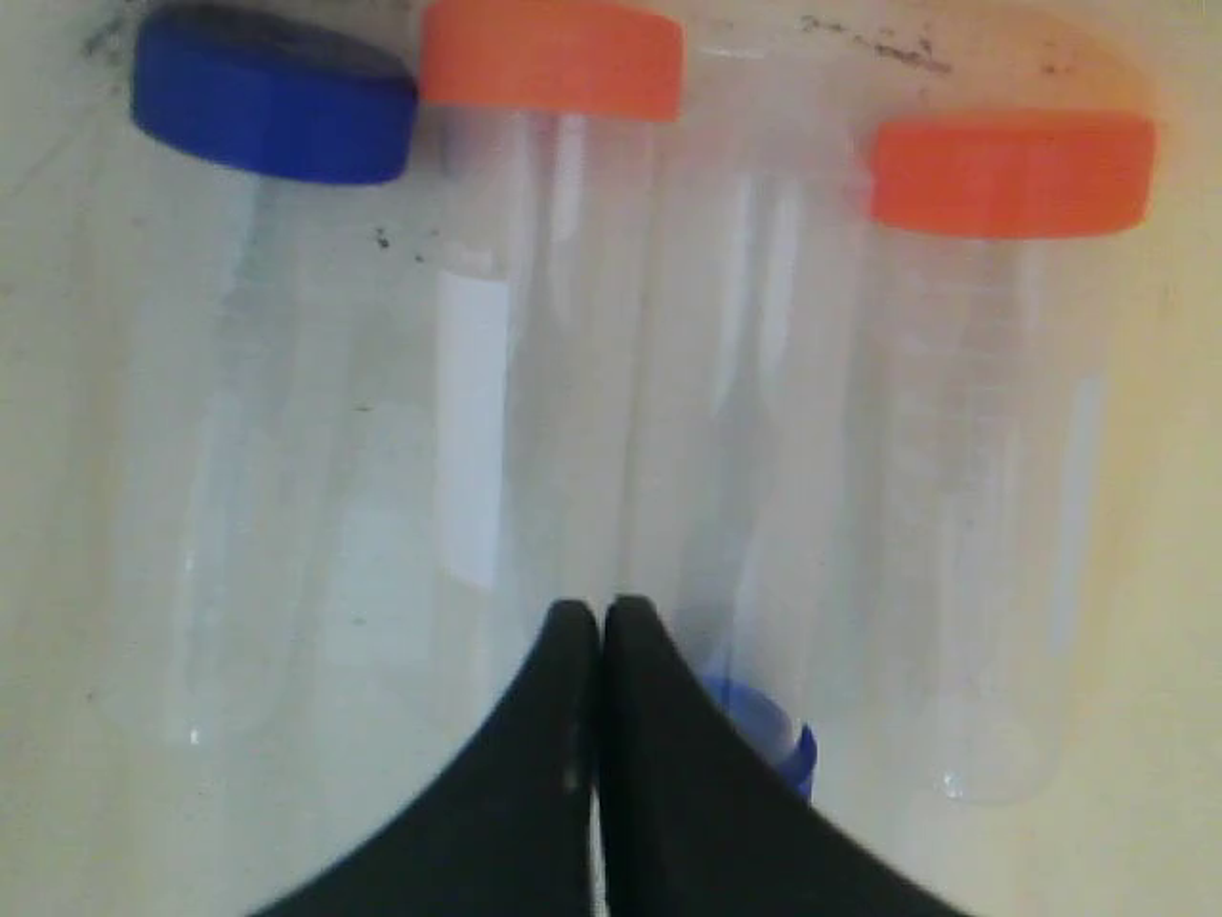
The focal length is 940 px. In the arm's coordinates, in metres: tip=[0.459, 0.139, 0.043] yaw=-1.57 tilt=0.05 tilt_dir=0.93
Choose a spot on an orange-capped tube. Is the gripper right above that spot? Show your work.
Orange-capped tube: pixel (999, 205)
Going straight down, the gripper lands at: (611, 532)
Gap right in the picture: about 0.048 m
Gap up in the picture: about 0.058 m
Picture right, in the arm's axes = (cos(yaw), sin(yaw)) = (cos(-1.57), sin(-1.57)) = (0.001, -1.000)
Picture up, in the arm's axes = (-sin(yaw), cos(yaw)) = (1.000, 0.001)
Move = gap right * picture right + gap up * picture up = 0.048 * (0.001, -1.000) + 0.058 * (1.000, 0.001) = (0.058, -0.048) m
Target = tip + move = (0.459, 0.139) + (0.058, -0.048) = (0.517, 0.091) m
Length of the move = sqrt(0.058^2 + (-0.048)^2) = 0.075 m
Lined up (within 0.02 m)? 0.075 >= 0.02, so no
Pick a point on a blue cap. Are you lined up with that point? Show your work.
Blue cap: pixel (249, 90)
Going straight down, the gripper lands at: (611, 532)
Gap right in the picture: about -0.043 m
Gap up in the picture: about 0.069 m
Picture right, in the arm's axes = (cos(yaw), sin(yaw)) = (cos(-1.57), sin(-1.57)) = (0.001, -1.000)
Picture up, in the arm's axes = (-sin(yaw), cos(yaw)) = (1.000, 0.001)
Move = gap right * picture right + gap up * picture up = -0.043 * (0.001, -1.000) + 0.069 * (1.000, 0.001) = (0.069, 0.043) m
Target = tip + move = (0.459, 0.139) + (0.069, 0.043) = (0.528, 0.182) m
Length of the move = sqrt(0.069^2 + 0.043^2) = 0.081 m
Lined up (within 0.02 m)? 0.081 >= 0.02, so no
